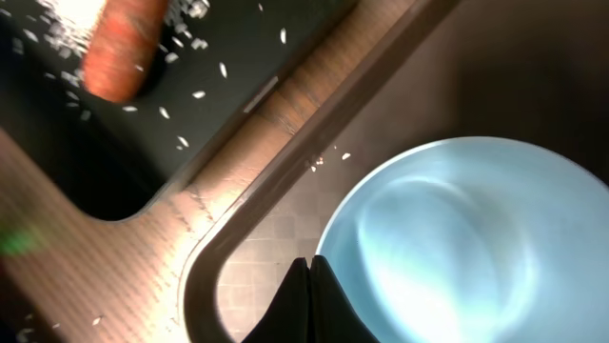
Q1. Would moving the carrot left or right bring it to the horizontal centre of the image?
A1. right

Q2. Would going 11 cm forward take the gripper's fingertips beyond the black tray at (x=110, y=158)?
A2. yes

Q3. For the black tray at (x=110, y=158) to end up horizontally centred in the image, which way sideways does it need to move?
A3. right

Q4. The carrot won't move. To reach it, does the black tray at (x=110, y=158) go up or down in the image?
A4. up

